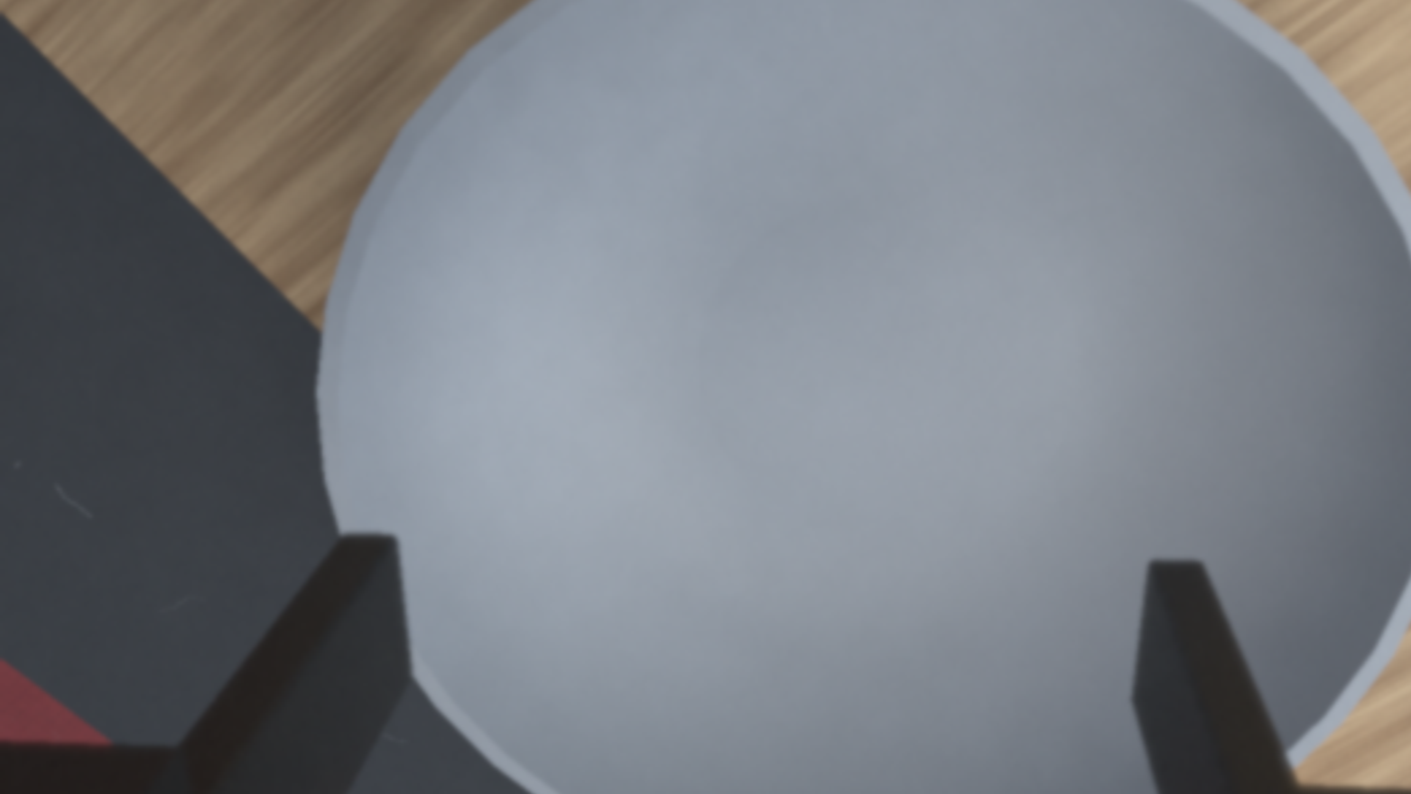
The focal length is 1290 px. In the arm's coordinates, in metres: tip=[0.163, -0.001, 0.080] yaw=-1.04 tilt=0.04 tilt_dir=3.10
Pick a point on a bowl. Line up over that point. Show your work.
Bowl: at (884, 391)
Where the gripper would land: (824, 326)
Gap right in the image: about 0.010 m
Gap up in the image: about -0.012 m
Image right, in the arm's axes = (cos(yaw), sin(yaw)) = (cos(-1.04), sin(-1.04)) = (0.506, -0.862)
Image up, in the arm's axes = (-sin(yaw), cos(yaw)) = (0.862, 0.506)
Move = gap right * image right + gap up * image up = 0.010 * (0.506, -0.862) + (-0.012) * (0.862, 0.506) = (-0.005, -0.015) m
Goal = tip + move = (0.163, -0.001) + (-0.005, -0.015) = (0.158, -0.016) m
Distance to move = sqrt((-0.005)^2 + (-0.015)^2) = 0.016 m
Lined up before moving (within 0.02 m)? 0.016 < 0.02, so yes
